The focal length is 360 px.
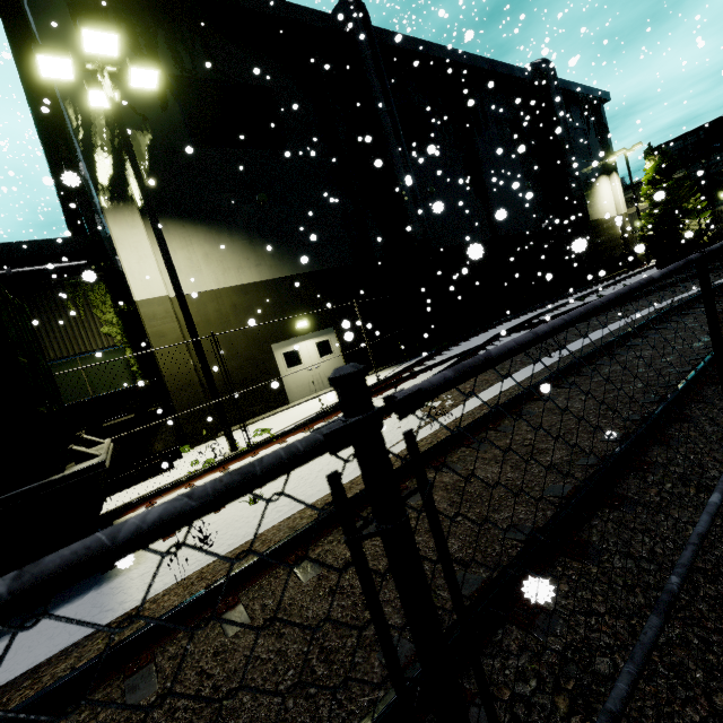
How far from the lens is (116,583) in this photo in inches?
171

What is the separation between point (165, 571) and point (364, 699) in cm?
334

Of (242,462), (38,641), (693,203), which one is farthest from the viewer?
(693,203)

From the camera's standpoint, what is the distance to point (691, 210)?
28906 millimetres

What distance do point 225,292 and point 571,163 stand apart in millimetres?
25933

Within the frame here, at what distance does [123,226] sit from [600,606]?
1409 cm

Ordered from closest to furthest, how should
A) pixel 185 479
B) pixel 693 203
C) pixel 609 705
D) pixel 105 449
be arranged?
pixel 609 705
pixel 105 449
pixel 185 479
pixel 693 203

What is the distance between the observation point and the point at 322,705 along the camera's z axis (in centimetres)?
219

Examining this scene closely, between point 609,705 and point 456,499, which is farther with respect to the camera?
point 456,499

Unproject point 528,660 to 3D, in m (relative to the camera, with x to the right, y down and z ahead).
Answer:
(0.95, 1.71, 2.07)

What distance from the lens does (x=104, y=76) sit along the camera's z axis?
8.59 m

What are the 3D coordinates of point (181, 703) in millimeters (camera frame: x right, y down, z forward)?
(-1247, 2365, 2502)

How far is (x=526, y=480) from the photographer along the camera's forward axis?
154 inches

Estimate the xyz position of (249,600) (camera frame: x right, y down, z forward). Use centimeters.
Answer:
(-104, 220, 333)

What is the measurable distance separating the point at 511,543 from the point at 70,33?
57.0 feet

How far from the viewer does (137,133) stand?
40.3ft

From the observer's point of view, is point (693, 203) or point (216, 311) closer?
point (216, 311)

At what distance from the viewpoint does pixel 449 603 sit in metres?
2.64

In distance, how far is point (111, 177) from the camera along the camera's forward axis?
11.3m

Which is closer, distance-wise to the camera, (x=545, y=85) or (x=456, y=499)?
(x=456, y=499)

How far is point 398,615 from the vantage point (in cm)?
268

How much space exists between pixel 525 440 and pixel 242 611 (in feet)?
12.7

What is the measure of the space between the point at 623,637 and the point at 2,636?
5862 mm
